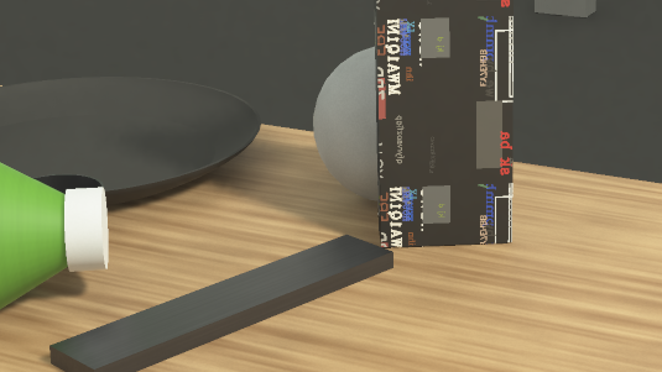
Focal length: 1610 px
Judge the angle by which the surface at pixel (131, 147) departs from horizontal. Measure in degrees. 0
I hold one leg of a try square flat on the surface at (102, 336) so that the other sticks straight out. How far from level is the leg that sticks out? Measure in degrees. 90
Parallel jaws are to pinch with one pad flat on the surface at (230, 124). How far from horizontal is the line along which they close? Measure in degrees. 59
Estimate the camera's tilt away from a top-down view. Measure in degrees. 70
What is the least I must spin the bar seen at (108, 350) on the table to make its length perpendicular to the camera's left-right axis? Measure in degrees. 48
